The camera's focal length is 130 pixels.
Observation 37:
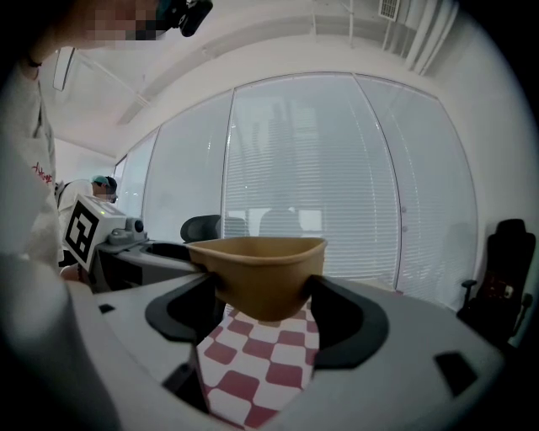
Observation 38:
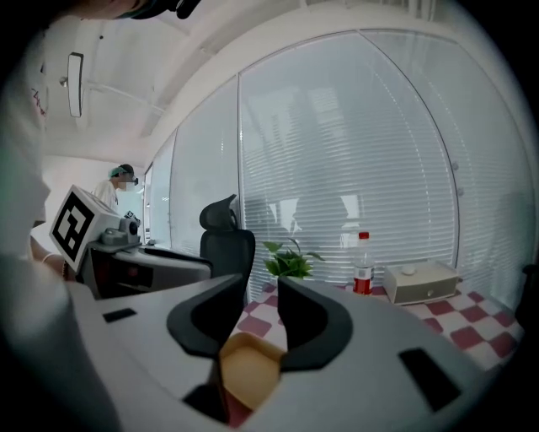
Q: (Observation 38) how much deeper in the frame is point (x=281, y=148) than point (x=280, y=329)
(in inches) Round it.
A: 14 inches more distance.
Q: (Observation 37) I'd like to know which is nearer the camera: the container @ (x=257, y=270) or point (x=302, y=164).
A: The container @ (x=257, y=270) is closer to the camera.
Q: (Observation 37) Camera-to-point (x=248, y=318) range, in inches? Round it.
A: Somewhere near 16 inches.
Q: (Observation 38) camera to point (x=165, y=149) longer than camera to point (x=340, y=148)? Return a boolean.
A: true
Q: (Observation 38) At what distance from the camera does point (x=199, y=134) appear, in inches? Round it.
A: 39 inches from the camera.
